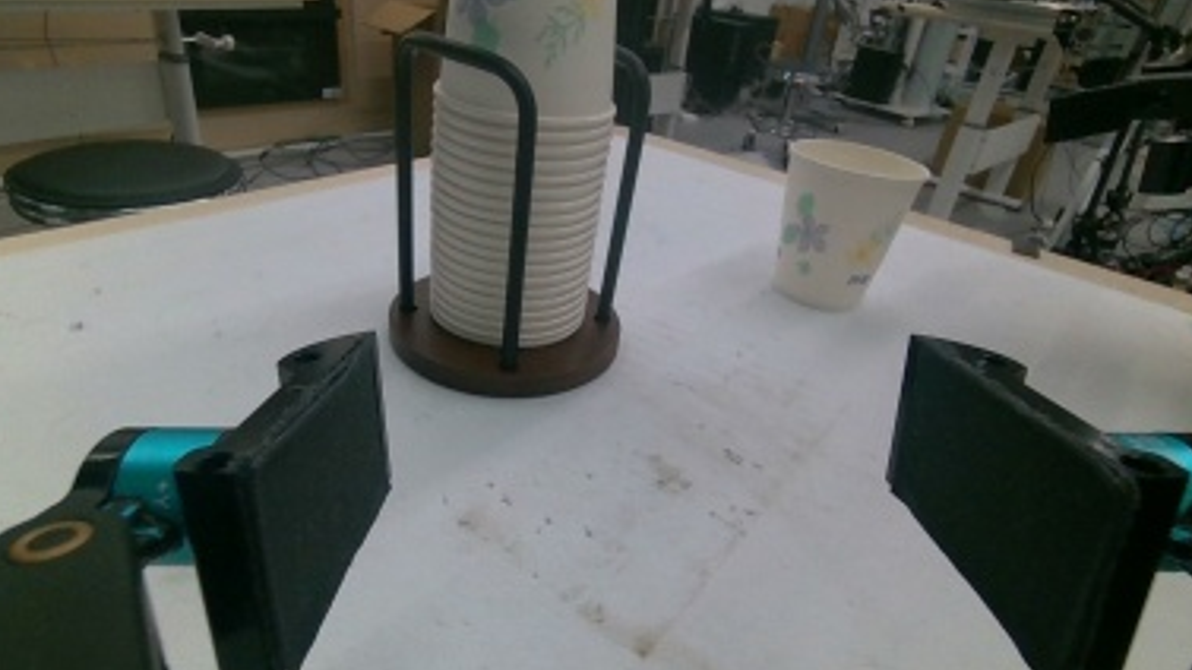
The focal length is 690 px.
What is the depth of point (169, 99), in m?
1.767
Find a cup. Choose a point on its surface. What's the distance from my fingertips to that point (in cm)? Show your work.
Where the fingertips would meet: pixel (637, 412), depth ≈ 11.4 cm
Cup: pixel (855, 184), depth ≈ 35.2 cm
Ahead = object depth - fingertip depth = 35.2 - 11.4 = 23.8 cm
Right of the fingertips ≈ 13.2 cm
Down from the fingertips ≈ -10.1 cm
Distance = sqrt(ahead^2 + right^2 + down^2) = sqrt(23.8^2 + 13.2^2 + (-10.1)^2) = 29.0 cm
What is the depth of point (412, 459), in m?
0.249
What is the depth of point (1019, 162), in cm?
310.0
